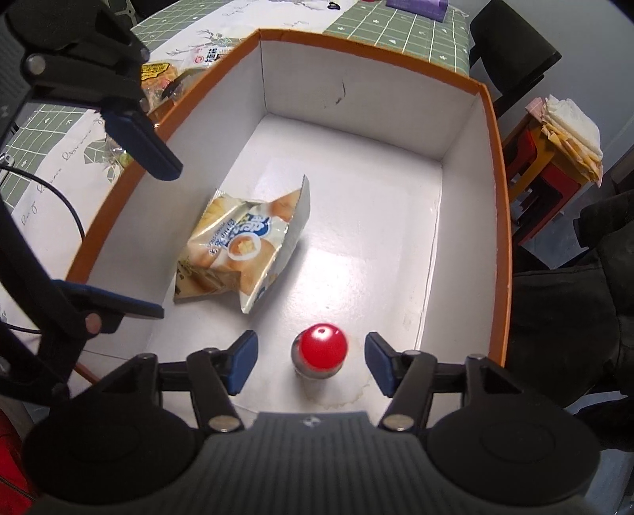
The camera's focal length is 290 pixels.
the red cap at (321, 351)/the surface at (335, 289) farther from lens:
surface at (335, 289)
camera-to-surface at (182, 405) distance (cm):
19.2
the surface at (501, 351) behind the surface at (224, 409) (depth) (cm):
5.0
